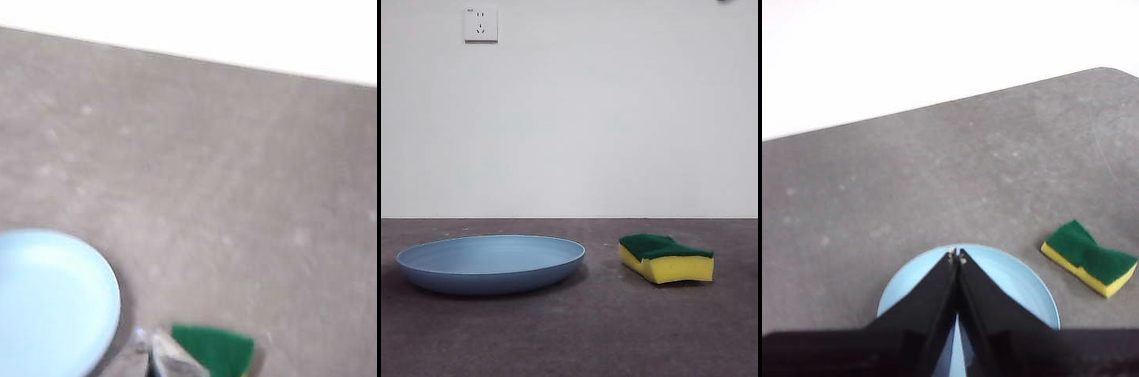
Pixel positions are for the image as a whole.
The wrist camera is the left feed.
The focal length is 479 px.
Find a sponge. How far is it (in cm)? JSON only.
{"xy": [217, 350], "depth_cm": 37.7}
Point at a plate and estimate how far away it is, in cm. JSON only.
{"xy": [4, 320], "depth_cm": 44.2}
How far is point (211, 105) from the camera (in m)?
0.681
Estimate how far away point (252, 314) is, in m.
0.441
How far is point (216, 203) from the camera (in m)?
0.543
